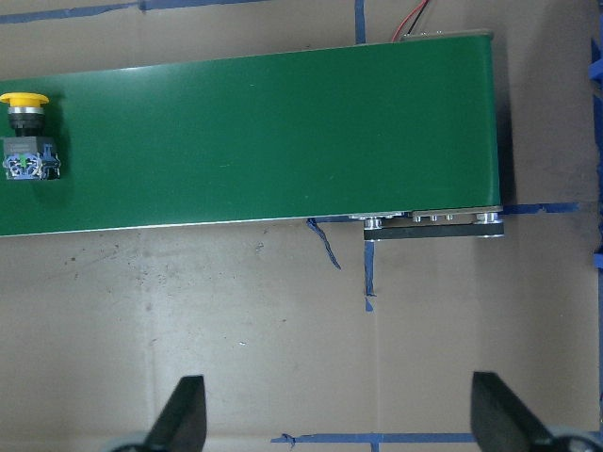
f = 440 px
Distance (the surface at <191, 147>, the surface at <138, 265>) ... 16.3cm
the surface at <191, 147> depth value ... 40.2cm
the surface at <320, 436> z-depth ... 47.5cm
